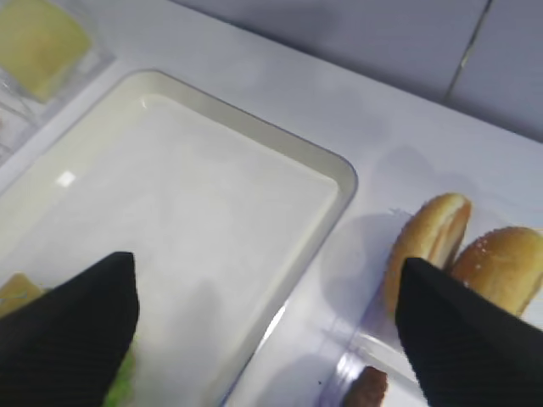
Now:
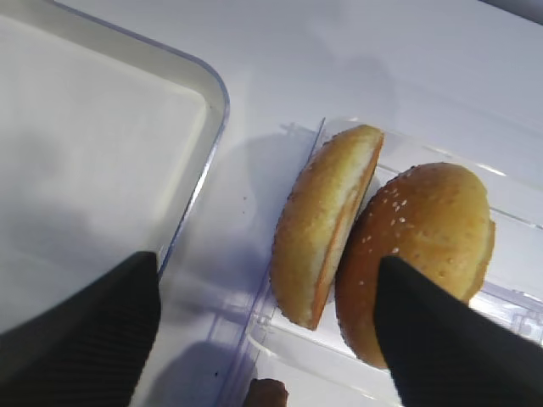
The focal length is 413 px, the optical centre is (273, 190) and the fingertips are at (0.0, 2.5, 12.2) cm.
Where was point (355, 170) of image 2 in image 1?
[447, 211]
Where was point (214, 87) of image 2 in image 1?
[348, 175]
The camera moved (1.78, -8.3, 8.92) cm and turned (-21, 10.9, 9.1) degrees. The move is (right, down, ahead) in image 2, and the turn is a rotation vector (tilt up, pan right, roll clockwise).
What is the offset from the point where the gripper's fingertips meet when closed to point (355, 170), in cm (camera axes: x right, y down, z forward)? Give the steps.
Same point in image 1: (447, 211)
Lens distortion: small
Corrected for the turn = (447, 211) rotated by (21, -10.9, -9.1) degrees = (356, 36)
Disparity in y = 36 - 170 = -134 px
Pixels from centre = 36 - 190 = -154 px
Depth = (focal length · move down - pixels from centre · move ahead) / disparity = (413 · (-8.3) - (-154) · 8.92) / (-134) = (-3427.9 - (-1373.68)) / (-134) = -2054.22 / (-134) = 15.3 cm
Right of the camera = (x - centre x) · depth / focal length = (355 - 273) · 15.3 / 413 = 3.0 cm
Down from the camera = (y - centre y) · depth / focal length = (170 - 190) · 15.3 / 413 = -0.7 cm
Offset = (right, down, depth) - fingertips = (3.0, -0.7, 15.3) - (0.0, 2.5, 12.2) = (3.0, -3.2, 3.1) cm
Between the fingers? no
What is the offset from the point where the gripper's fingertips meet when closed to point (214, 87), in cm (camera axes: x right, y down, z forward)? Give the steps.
Same point in image 1: (348, 175)
Lens distortion: small
Corrected for the turn = (348, 175) rotated by (21, -10.9, -9.1) degrees = (255, 9)
Disparity in y = 9 - 87 = -78 px
Pixels from centre = 9 - 190 = -181 px
Depth = (focal length · move down - pixels from centre · move ahead) / disparity = (413 · (-8.3) - (-181) · 8.92) / (-78) = (-3427.9 - (-1614.52)) / (-78) = -1813.38 / (-78) = 23.2 cm
Right of the camera = (x - centre x) · depth / focal length = (214 - 273) · 23.2 / 413 = -3.3 cm
Down from the camera = (y - centre y) · depth / focal length = (87 - 190) · 23.2 / 413 = -5.8 cm
Offset = (right, down, depth) - fingertips = (-3.3, -5.8, 23.2) - (0.0, 2.5, 12.2) = (-3.3, -8.3, 11.0) cm
Between the fingers? no
